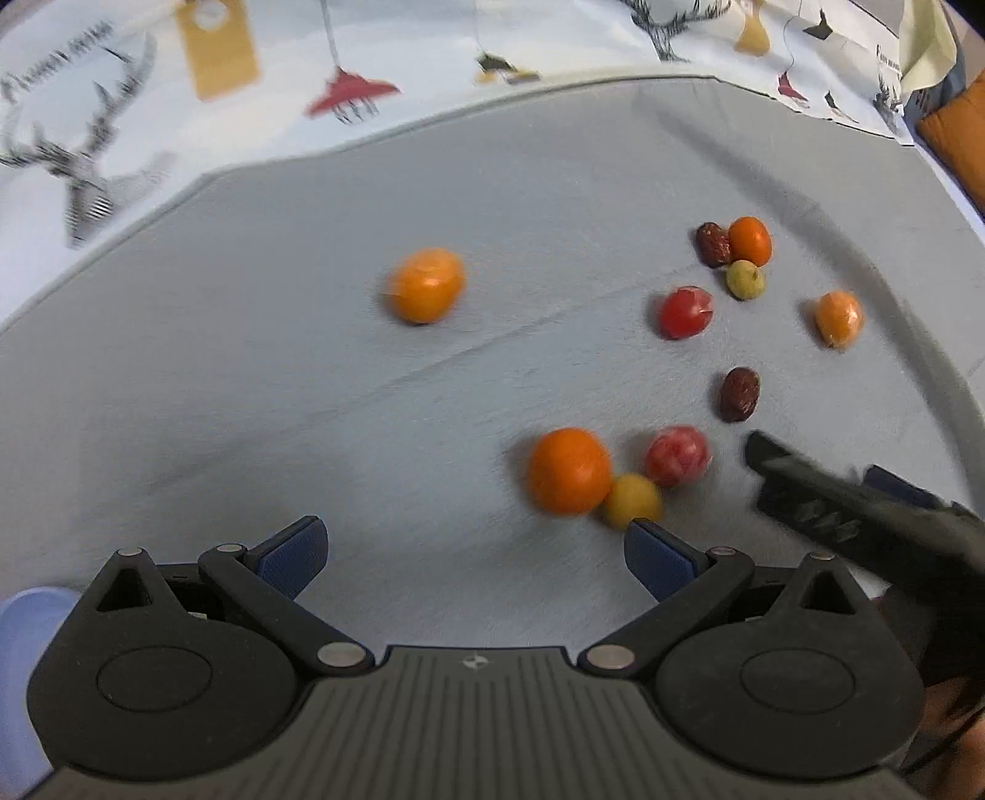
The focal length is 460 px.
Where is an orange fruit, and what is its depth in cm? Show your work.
Pixel: (569, 471)
Opposite edges: (569, 428), (569, 514)
Apparent span = 514 - 428 = 86 px
Real span: about 3.7 cm
Distance = focal length * real span / apparent span = 460 * 3.7 / 86 = 19.8 cm
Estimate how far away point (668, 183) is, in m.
0.293
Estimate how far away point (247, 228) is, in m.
0.252
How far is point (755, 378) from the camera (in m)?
0.220
